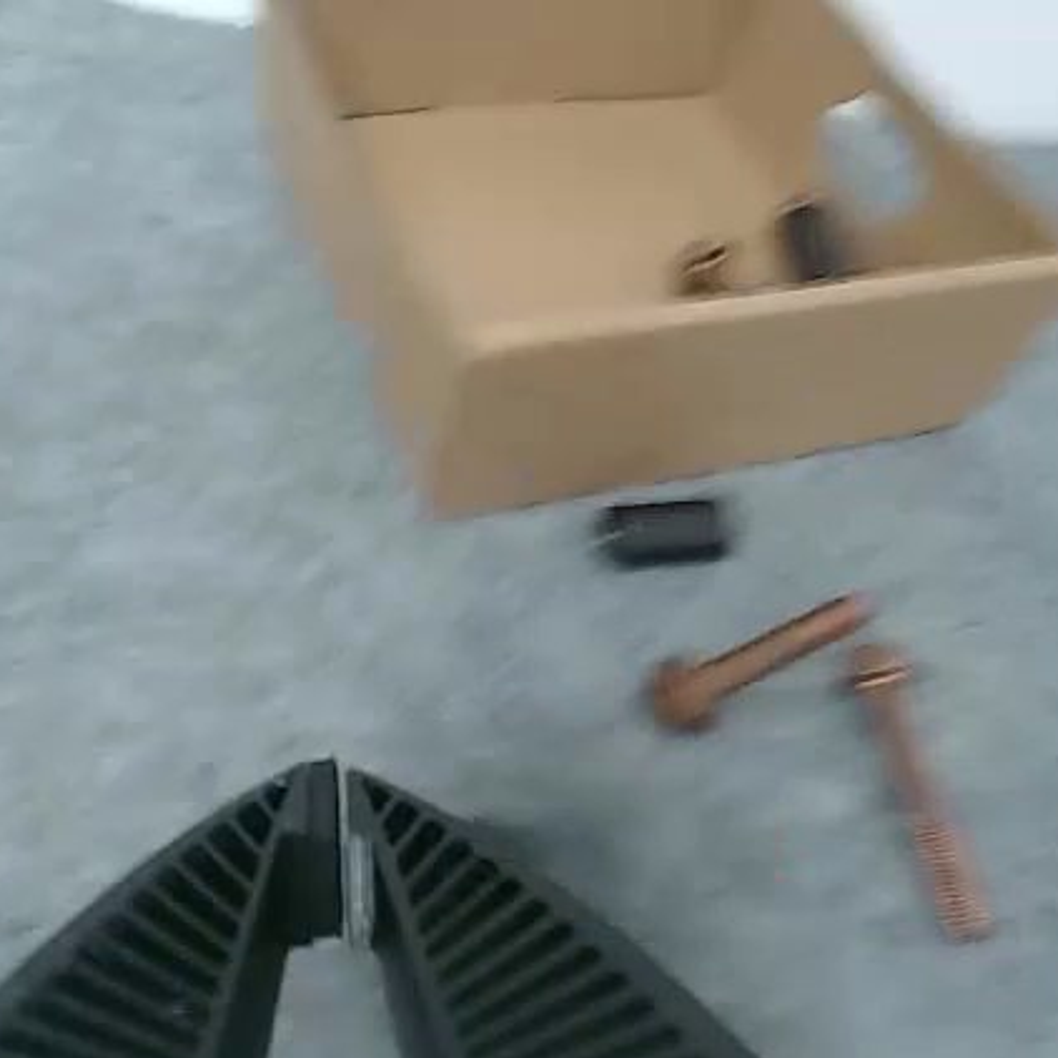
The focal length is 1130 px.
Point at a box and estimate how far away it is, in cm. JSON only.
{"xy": [505, 169], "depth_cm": 40.7}
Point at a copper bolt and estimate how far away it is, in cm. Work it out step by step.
Position in the image: (878, 670)
Edges: (865, 644), (980, 938)
Apparent size = sqrt((980 - 865)^2 + (938 - 644)^2) = 316 px
Real size ≈ 7.5 cm
Distance = focal length * real size / apparent size = 1130 * 7.5 / 316 = 26.8 cm
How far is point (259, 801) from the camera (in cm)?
12.1
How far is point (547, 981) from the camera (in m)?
0.095
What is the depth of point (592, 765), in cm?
27.7
